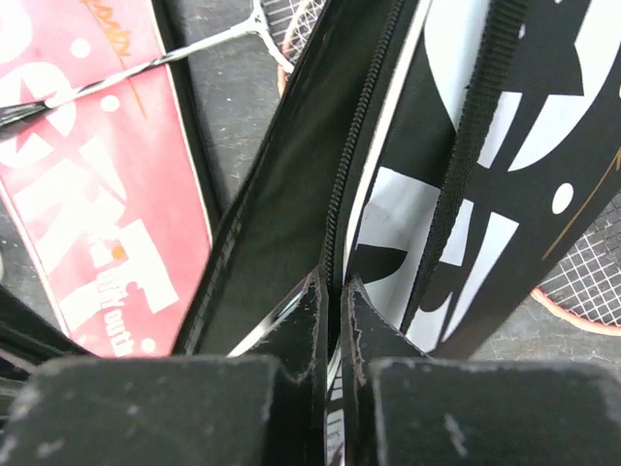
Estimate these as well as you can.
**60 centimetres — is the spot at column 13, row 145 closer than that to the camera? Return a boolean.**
True

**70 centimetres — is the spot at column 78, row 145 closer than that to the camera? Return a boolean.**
True

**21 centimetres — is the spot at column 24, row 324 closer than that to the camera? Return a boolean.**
True

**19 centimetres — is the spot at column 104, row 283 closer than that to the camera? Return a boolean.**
False

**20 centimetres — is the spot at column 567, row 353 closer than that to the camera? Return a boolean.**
False

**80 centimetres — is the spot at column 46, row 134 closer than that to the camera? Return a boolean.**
True

